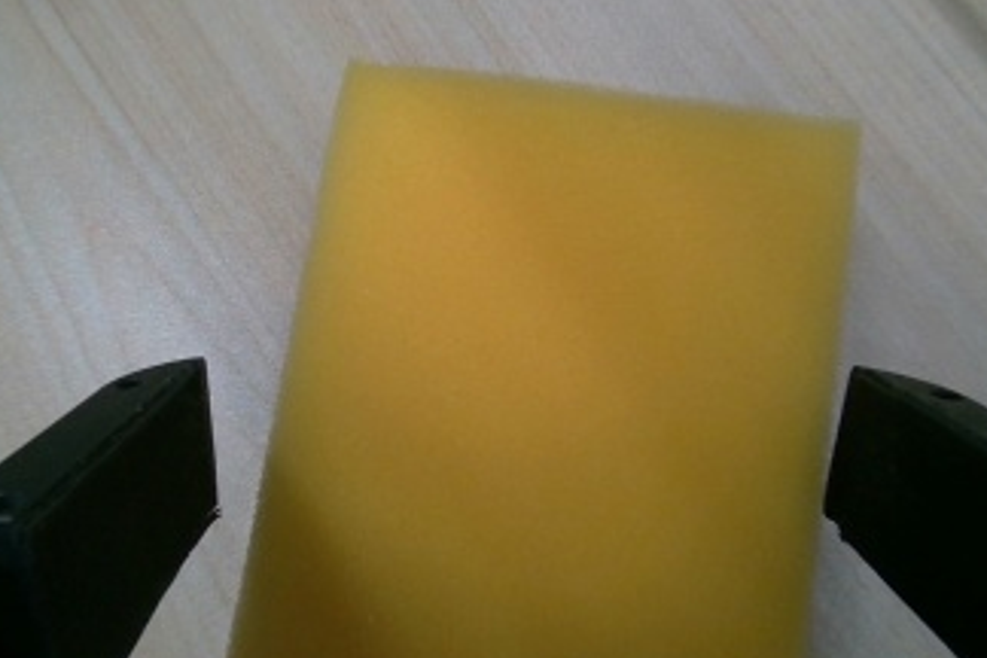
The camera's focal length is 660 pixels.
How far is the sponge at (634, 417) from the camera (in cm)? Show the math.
Actual span ≈ 7.0 cm
Endpoints: (284, 379), (826, 438)
Apparent span = √((826 − 284)² + (438 − 379)²) = 545 px
Distance from the camera = focal length × actual span / apparent span = 660 × 7.0 / 545 = 8.5 cm
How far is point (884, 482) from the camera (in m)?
0.077
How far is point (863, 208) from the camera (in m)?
0.113
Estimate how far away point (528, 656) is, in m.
0.080
